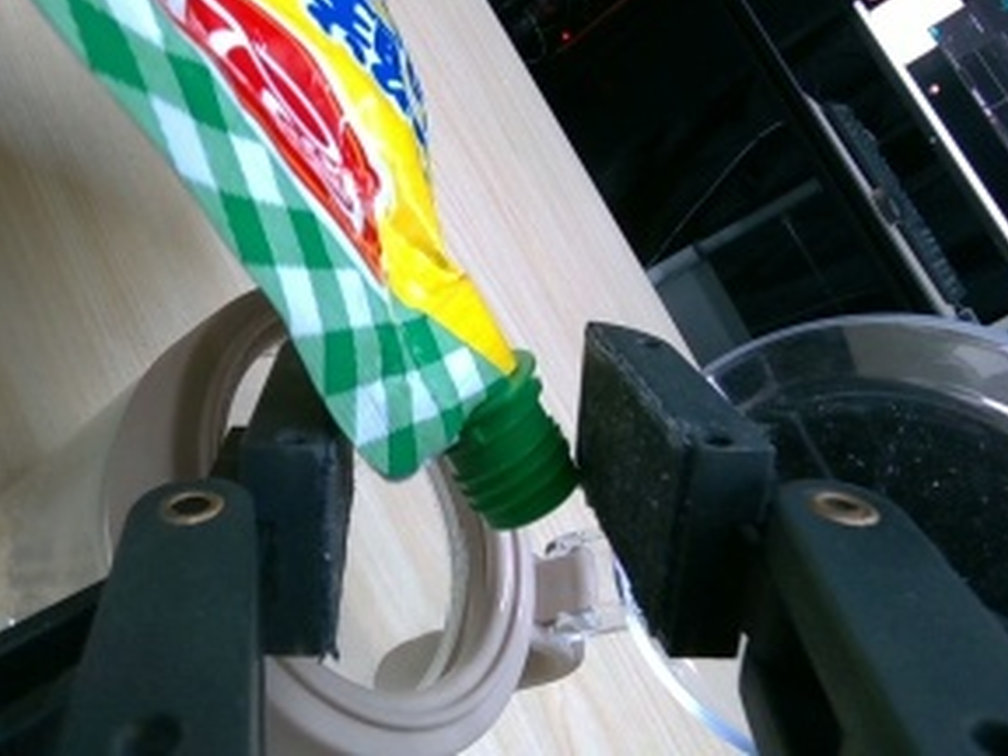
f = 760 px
What's the grasp width for the green screw cap at (509, 453)? Reply in plain English.
=> Just about 1.4 cm.
Give me the depth of the green screw cap at (509, 453). Reply in plain English.
=> Depth: 9.4 cm.
